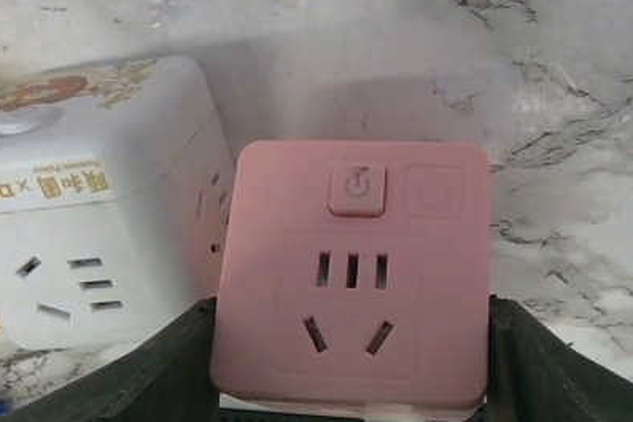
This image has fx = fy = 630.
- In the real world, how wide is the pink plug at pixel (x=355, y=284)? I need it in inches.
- Around 2 inches.
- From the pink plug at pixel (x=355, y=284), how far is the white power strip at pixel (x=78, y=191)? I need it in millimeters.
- Around 62 millimeters.
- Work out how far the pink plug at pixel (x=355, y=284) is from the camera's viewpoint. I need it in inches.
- Around 5 inches.
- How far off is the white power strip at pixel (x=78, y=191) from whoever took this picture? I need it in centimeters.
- Around 13 centimeters.
